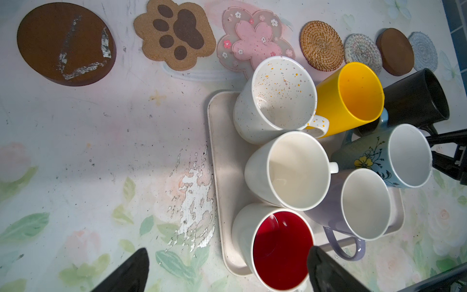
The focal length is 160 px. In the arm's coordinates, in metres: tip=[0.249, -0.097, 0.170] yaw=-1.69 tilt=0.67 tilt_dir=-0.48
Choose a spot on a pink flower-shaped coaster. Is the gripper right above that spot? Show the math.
Pink flower-shaped coaster: pixel (252, 41)
Spot straight below the gripper: (200, 206)
Error right in the picture ≈ 0.088 m
Error up in the picture ≈ 0.273 m
Picture right, in the arm's axes = (cos(yaw), sin(yaw)) = (cos(-1.69), sin(-1.69)) = (-0.119, -0.993)
Picture up, in the arm's axes = (-sin(yaw), cos(yaw)) = (0.993, -0.119)
Move = error right * picture right + error up * picture up = 0.088 * (-0.119, -0.993) + 0.273 * (0.993, -0.119) = (0.261, -0.120) m
Goal = tip + move = (0.249, -0.097) + (0.261, -0.120) = (0.510, -0.217) m
Distance to move = sqrt(0.261^2 + (-0.120)^2) = 0.287 m
Lined up (within 0.02 m)? 0.287 >= 0.02, so no
